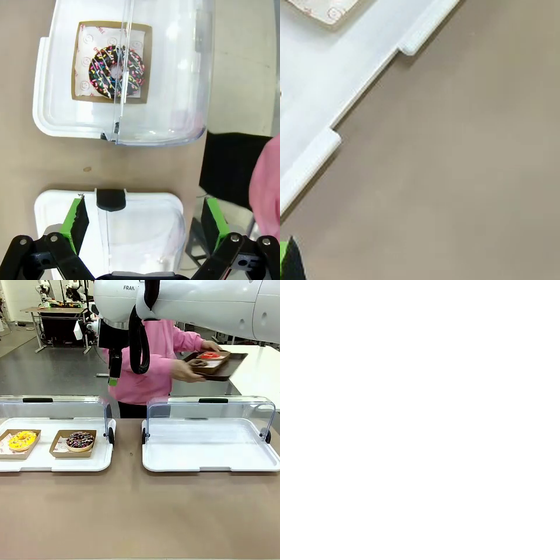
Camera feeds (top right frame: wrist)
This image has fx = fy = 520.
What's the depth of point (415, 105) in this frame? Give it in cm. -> 47.2 cm.
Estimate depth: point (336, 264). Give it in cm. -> 42.1 cm.
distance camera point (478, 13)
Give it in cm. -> 50.8 cm.
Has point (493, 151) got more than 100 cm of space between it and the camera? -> No.
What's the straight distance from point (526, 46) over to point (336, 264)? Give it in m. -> 0.277 m.
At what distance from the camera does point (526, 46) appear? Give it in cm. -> 50.0 cm.
